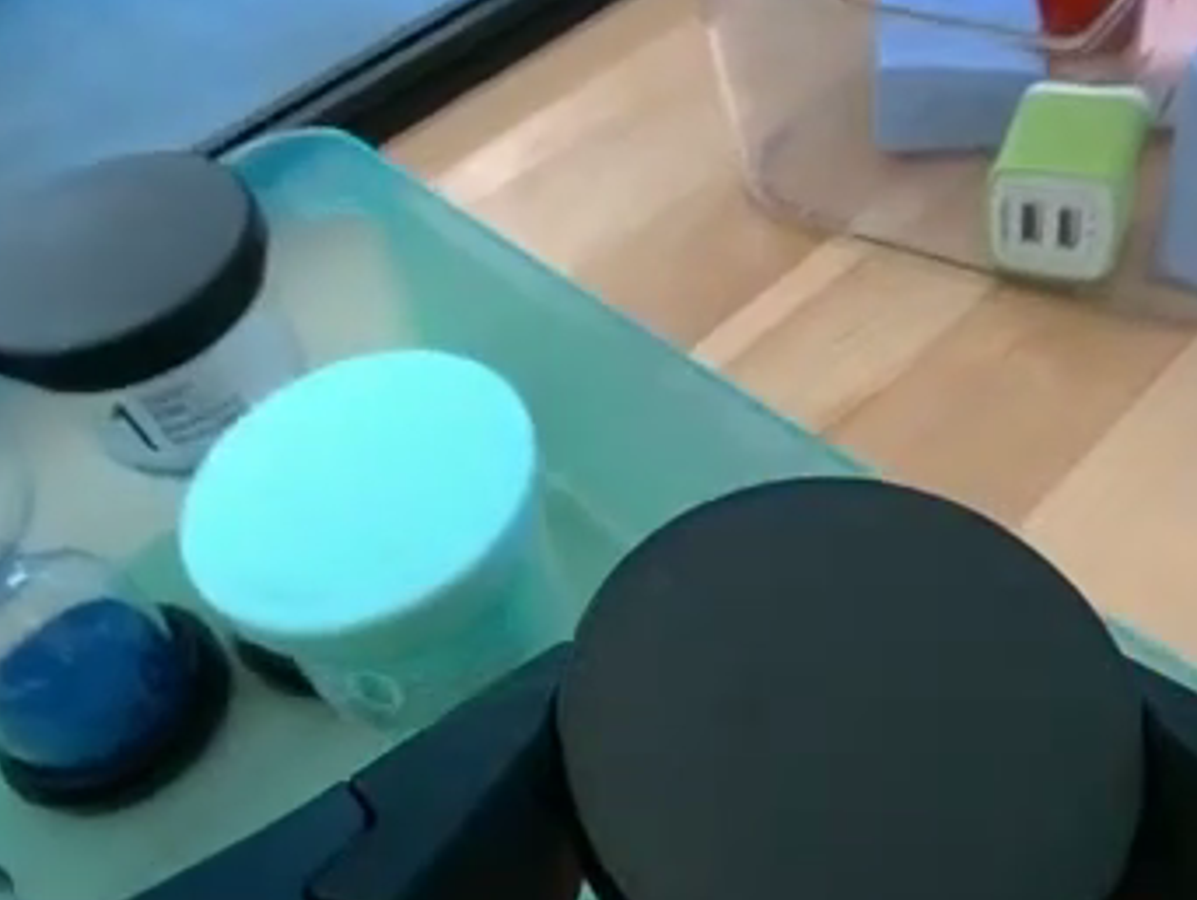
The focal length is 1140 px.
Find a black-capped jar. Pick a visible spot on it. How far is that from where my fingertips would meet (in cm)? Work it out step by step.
Where the fingertips would meet: pixel (829, 696), depth ≈ 11.0 cm
Black-capped jar: pixel (845, 747), depth ≈ 8.7 cm
Forward = object depth - fingertip depth = 8.7 - 11.0 = -2.3 cm
Right of the fingertips ≈ -0.1 cm
Down from the fingertips ≈ 0.0 cm
Straight-line distance = √(forward² + right² + down²) = √((-2.3)² + (-0.1)² + 0.0²) = 2.3 cm
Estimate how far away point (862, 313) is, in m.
0.289
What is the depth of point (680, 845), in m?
0.083
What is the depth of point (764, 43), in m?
0.274
